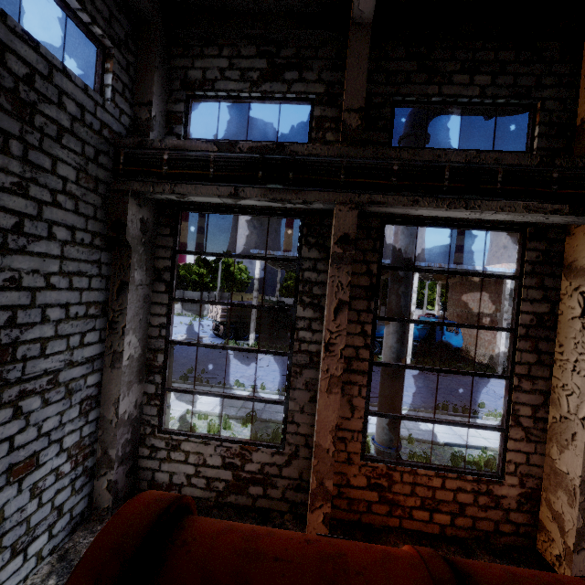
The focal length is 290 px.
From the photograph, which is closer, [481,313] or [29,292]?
[29,292]

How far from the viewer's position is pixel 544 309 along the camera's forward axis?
585 cm

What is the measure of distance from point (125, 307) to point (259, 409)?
27.8 feet

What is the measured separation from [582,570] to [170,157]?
34.1 feet

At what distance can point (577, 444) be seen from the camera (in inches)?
204

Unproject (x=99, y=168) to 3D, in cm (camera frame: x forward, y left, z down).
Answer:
(530, 350, -224)

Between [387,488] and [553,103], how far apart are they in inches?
335

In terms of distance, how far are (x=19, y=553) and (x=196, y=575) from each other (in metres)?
3.87

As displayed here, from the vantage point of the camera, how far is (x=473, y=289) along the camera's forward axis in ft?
96.2

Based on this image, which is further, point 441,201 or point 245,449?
point 245,449

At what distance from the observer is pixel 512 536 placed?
591 centimetres

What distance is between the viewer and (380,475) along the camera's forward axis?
614 centimetres

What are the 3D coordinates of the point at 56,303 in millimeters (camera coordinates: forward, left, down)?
(4664, 3768, 168)

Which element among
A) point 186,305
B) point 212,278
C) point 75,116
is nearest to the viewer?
point 75,116

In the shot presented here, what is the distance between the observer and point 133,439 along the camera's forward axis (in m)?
6.40

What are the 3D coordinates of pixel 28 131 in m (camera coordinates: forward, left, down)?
(4.02, 3.62, -2.21)

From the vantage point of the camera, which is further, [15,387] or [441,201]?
[441,201]

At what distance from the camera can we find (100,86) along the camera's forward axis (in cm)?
535

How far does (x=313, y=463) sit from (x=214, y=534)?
8.82 ft

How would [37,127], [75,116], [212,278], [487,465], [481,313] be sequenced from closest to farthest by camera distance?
[37,127] < [75,116] < [487,465] < [481,313] < [212,278]

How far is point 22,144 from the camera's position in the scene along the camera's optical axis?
3949mm

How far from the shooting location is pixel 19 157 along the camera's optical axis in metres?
3.93

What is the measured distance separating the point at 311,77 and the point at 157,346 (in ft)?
22.2
